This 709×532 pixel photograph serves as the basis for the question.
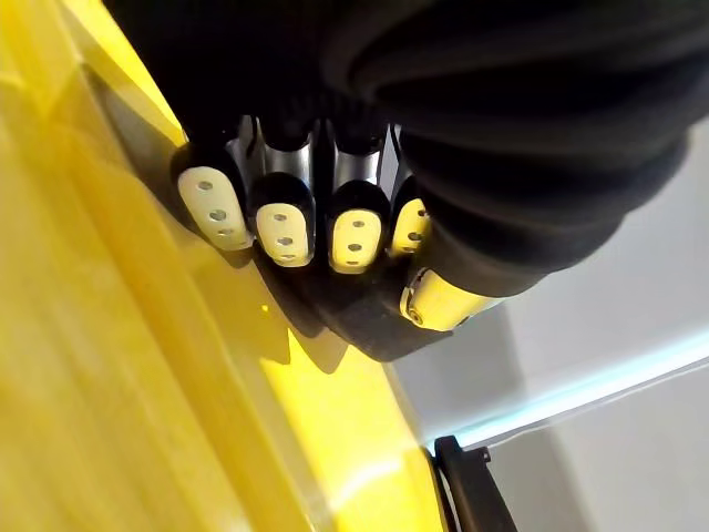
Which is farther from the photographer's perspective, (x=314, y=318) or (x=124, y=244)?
(x=314, y=318)

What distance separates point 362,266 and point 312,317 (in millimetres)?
58

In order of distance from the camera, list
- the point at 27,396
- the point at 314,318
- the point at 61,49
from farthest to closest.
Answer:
the point at 314,318 → the point at 61,49 → the point at 27,396

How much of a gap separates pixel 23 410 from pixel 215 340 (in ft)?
0.16

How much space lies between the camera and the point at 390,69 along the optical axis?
0.196ft

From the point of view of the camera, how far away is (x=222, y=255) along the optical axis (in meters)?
0.11

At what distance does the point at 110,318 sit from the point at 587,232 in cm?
12.3

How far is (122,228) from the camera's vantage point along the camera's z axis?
98 mm

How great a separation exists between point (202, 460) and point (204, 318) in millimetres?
42

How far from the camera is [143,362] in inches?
3.71

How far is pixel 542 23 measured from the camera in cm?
4.6

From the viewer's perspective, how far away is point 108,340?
0.09m

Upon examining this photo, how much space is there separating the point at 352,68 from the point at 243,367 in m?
0.10

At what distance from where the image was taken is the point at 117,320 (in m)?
0.09

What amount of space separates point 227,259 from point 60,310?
0.05 meters

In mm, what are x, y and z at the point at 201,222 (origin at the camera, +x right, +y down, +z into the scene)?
(-47, -16, 98)

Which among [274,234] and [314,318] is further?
[314,318]

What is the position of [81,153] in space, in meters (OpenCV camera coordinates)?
(-0.081, -0.035, 0.097)

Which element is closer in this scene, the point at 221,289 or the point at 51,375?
the point at 51,375

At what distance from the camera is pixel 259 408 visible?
0.369ft

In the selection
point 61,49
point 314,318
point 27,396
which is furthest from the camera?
point 314,318

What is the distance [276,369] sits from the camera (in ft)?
0.43

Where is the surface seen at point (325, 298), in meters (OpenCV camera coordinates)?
(-0.014, 0.008, 0.127)
